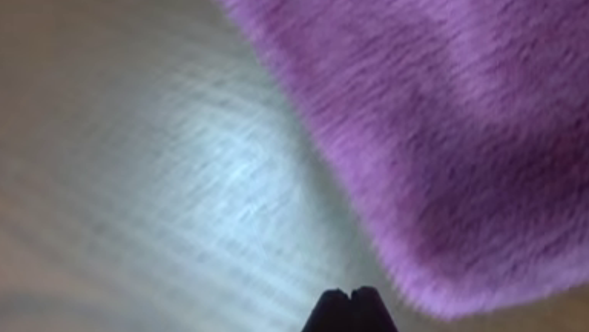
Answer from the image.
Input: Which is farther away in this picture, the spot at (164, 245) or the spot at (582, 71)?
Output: The spot at (164, 245).
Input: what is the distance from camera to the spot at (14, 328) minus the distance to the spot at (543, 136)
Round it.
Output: About 9 centimeters.
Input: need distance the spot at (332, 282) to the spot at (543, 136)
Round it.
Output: About 7 centimeters.
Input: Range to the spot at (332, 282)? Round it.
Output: About 15 centimeters.
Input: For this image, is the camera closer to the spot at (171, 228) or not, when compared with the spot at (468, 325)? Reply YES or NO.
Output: NO.
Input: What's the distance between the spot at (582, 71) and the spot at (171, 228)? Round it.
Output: About 12 centimeters.
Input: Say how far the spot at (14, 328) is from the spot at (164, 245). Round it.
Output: About 8 centimeters.
